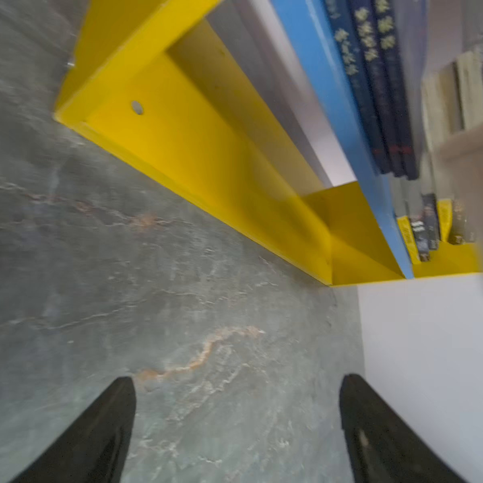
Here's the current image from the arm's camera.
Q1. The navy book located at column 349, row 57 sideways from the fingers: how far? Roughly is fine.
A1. 7 cm right

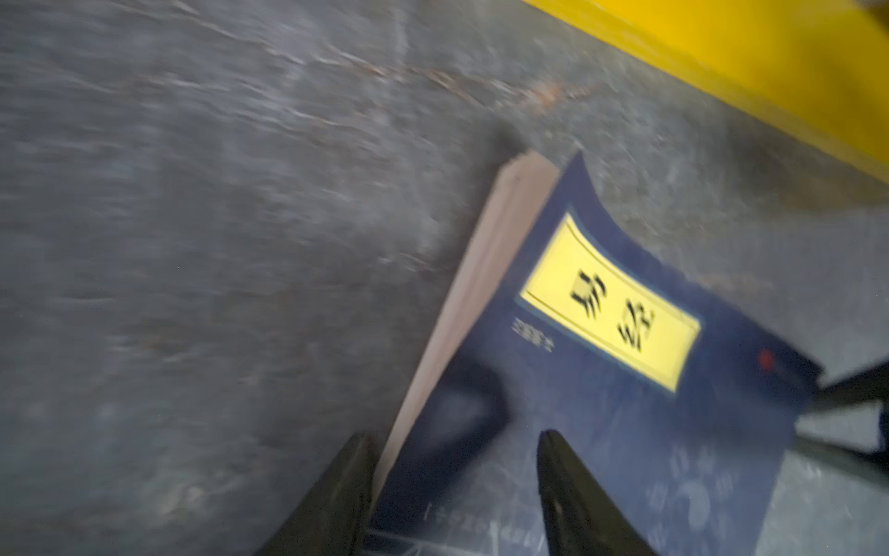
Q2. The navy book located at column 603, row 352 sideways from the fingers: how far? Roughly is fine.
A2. 6 cm right

